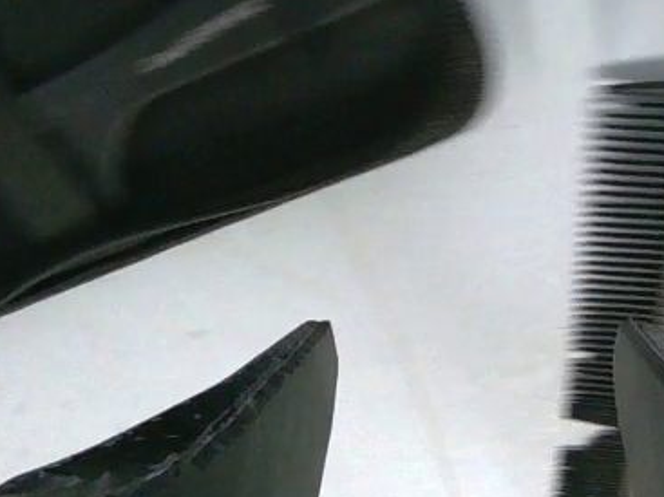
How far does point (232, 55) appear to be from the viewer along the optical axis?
16.9 cm

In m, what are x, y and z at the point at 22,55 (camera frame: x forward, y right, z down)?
(0.182, -0.065, -0.042)

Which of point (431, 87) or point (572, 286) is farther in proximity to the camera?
point (572, 286)

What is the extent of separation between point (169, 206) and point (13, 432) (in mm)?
118

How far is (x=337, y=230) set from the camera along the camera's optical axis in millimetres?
198

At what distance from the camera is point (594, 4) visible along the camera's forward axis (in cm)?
15.3

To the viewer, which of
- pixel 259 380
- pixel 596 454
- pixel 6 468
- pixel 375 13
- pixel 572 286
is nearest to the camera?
pixel 259 380

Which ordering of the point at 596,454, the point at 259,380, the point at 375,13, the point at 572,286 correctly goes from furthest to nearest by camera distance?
1. the point at 596,454
2. the point at 572,286
3. the point at 375,13
4. the point at 259,380

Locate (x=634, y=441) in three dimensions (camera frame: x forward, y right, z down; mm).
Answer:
(123, 50, 32)

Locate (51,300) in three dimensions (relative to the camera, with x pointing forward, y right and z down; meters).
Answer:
(0.232, -0.076, 0.015)

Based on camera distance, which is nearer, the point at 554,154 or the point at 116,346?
the point at 554,154

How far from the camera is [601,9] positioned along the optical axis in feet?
0.504

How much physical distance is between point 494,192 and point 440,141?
0.72 inches

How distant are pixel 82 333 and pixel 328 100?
112 mm

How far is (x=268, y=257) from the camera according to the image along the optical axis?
207 mm

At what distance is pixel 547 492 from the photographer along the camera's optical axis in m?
0.233

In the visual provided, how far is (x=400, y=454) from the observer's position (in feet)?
0.777

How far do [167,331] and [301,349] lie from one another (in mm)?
112

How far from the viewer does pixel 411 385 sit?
0.724 feet

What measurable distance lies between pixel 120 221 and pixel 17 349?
0.071 m

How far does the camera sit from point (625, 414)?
130 mm

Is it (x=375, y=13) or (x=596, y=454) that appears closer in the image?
(x=375, y=13)

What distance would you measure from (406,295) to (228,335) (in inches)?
2.09
